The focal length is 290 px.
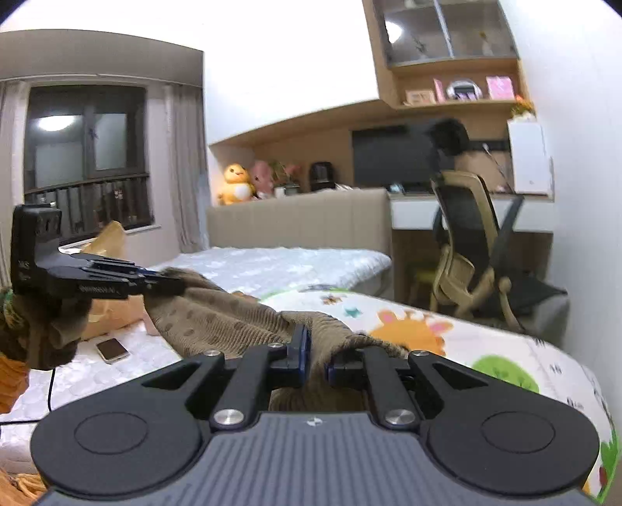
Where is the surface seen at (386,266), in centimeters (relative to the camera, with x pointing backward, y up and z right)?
(-136.8, -0.7, 33.5)

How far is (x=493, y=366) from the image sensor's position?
1.382ft

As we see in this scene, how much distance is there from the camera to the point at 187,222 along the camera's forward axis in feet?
9.080

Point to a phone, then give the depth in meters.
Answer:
(112, 350), 0.593 meters

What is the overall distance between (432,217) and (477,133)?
0.793m

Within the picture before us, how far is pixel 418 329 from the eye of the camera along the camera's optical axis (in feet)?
1.917

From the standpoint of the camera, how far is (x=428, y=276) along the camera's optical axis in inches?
63.75

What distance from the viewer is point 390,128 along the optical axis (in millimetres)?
1745

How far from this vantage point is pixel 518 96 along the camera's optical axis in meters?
1.209

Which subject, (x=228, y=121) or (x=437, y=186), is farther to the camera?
(x=228, y=121)

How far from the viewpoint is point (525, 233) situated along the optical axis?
134.7 centimetres

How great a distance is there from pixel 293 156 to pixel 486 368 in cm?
215.4

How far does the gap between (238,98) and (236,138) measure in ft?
1.067

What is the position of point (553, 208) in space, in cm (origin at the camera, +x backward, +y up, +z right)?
(-103.4, 27.1, 114.5)

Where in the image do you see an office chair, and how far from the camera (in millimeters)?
(470,249), 1018 millimeters

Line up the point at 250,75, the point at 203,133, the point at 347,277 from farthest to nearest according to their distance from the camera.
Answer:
the point at 203,133 → the point at 250,75 → the point at 347,277

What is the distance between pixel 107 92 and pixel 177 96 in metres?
0.820

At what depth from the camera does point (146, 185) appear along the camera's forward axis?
2.503 metres

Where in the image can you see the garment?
[218, 319]

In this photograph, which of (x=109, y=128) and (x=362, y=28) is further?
(x=109, y=128)
